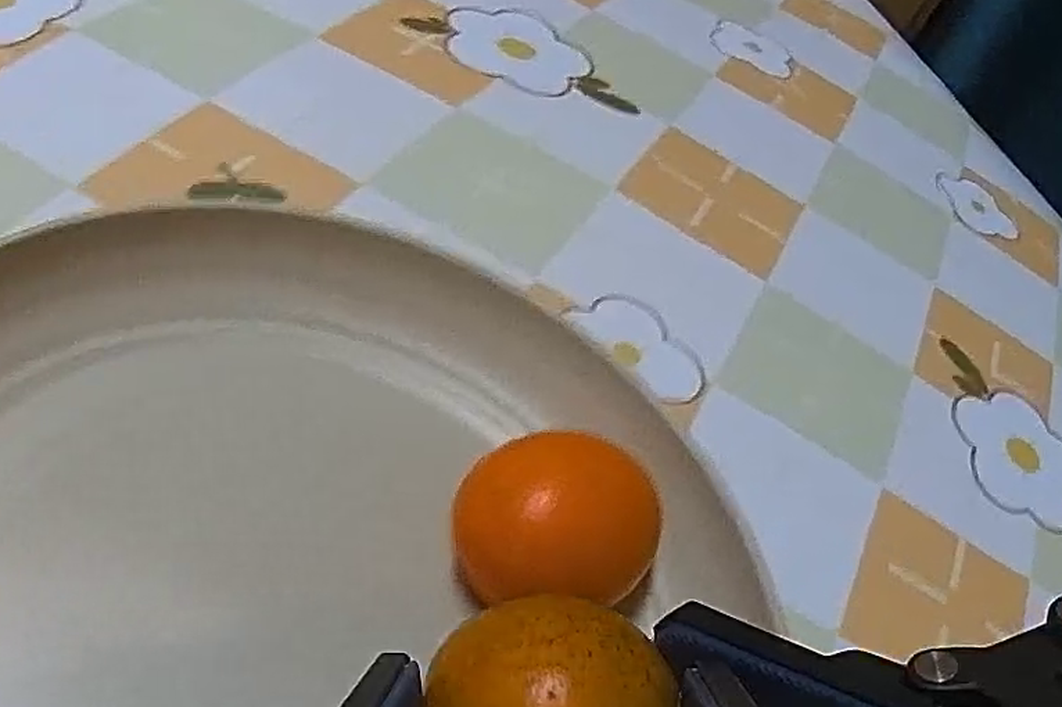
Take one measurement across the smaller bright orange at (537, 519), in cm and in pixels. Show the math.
Real size ≈ 3.9 cm
Edge pixels: (451, 519), (662, 519)
Apparent size = 662 − 451 = 211 px
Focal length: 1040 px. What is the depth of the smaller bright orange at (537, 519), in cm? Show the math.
Distance = focal length × real size / apparent size = 1040 × 3.9 / 211 = 19.2 cm
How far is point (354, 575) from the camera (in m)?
0.198
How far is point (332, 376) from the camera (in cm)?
22.1
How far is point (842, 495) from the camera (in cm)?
26.6
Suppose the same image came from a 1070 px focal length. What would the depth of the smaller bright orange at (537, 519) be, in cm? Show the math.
Distance = focal length × real size / apparent size = 1070 × 3.9 / 211 = 19.8 cm
